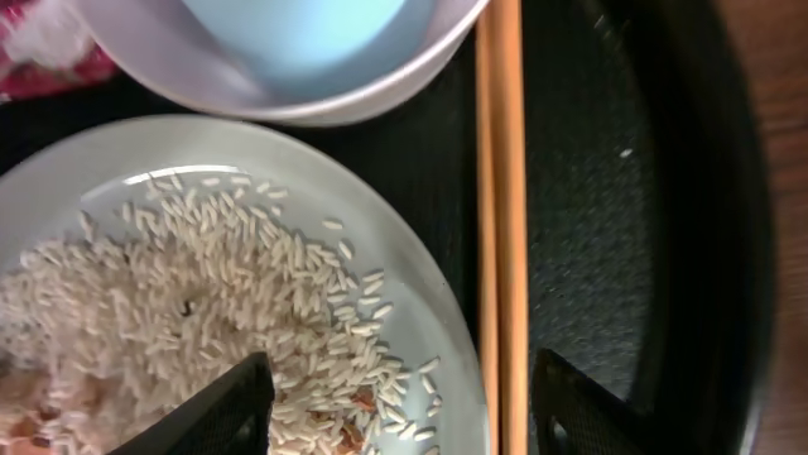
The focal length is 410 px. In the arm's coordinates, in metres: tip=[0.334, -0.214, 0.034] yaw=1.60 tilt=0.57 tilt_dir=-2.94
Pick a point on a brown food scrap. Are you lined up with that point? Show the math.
Brown food scrap: at (362, 400)
Going straight down, the gripper lands at: (414, 345)
Error right in the picture ≈ -0.016 m
Error up in the picture ≈ -0.017 m
Picture right, in the arm's axes = (cos(yaw), sin(yaw)) = (cos(1.60), sin(1.60)) = (-0.029, 1.000)
Picture up, in the arm's axes = (-sin(yaw), cos(yaw)) = (-1.000, -0.029)
Move = error right · picture right + error up · picture up = -0.016 · (-0.029, 1.000) + (-0.017) · (-1.000, -0.029) = (0.017, -0.016) m
New position = tip + move = (0.334, -0.214) + (0.017, -0.016) = (0.351, -0.230) m
Distance to move = √(0.017² + (-0.016)²) = 0.023 m
Lined up (within 0.02 m)? 0.023 ≥ 0.02, so no
